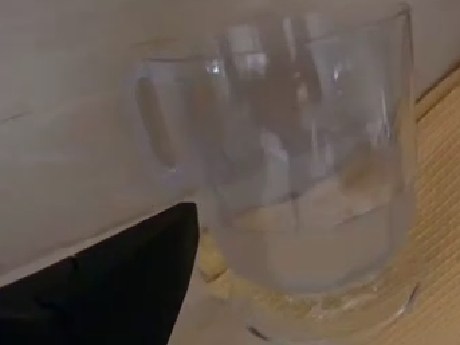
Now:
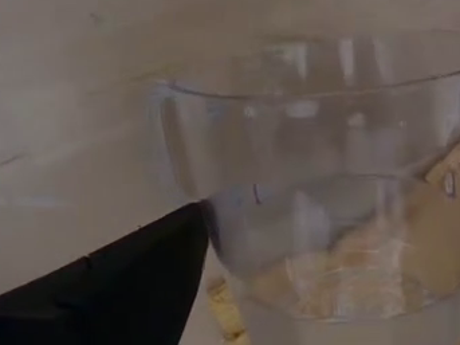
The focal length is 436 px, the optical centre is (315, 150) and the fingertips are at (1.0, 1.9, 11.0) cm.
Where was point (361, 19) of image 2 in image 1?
[323, 3]
